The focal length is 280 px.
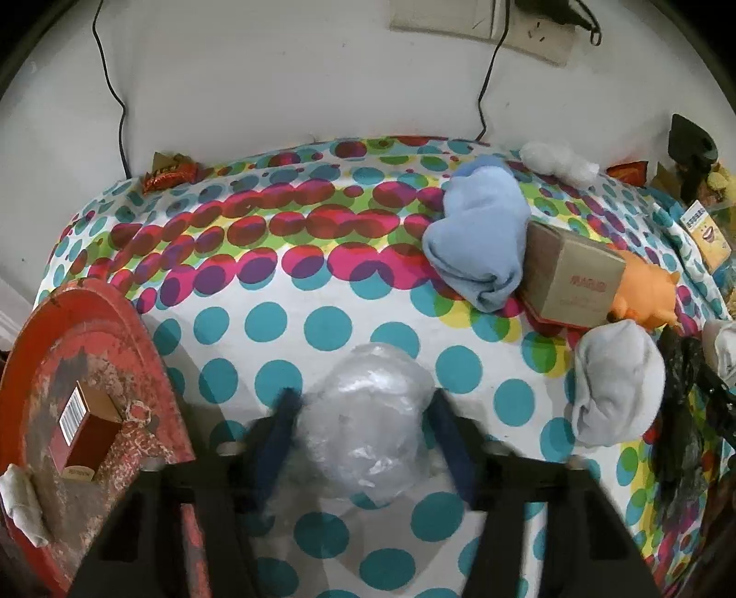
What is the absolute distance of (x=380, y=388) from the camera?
10.2 cm

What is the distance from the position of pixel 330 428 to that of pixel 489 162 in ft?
0.559

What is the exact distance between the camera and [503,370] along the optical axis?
129 mm

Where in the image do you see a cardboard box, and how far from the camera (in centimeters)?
(569, 280), 10.2 centimeters

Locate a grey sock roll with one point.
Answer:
(617, 382)

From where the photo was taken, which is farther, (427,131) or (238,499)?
(427,131)

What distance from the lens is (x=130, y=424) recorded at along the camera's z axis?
11.5 cm

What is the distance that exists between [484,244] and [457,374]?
0.207ft

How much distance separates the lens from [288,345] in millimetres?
139

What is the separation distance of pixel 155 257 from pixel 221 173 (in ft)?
0.339

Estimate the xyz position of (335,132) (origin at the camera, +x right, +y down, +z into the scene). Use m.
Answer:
(-0.026, -0.173, 0.223)

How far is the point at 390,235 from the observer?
0.169 m

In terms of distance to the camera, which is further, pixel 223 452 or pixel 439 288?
pixel 439 288

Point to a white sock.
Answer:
(20, 497)

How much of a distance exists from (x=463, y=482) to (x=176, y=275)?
20.0 cm

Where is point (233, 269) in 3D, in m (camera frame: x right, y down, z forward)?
(-0.081, -0.030, 0.163)

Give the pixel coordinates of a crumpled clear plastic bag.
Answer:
[369,422]

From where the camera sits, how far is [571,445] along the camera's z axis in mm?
107

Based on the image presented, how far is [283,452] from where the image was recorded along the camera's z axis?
0.094 meters

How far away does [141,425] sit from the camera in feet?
0.379

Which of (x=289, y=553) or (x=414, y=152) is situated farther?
(x=414, y=152)

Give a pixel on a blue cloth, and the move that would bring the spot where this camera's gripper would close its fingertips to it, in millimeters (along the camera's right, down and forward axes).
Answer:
(482,238), offset (56, -72, -10)

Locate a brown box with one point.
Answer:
(81, 427)
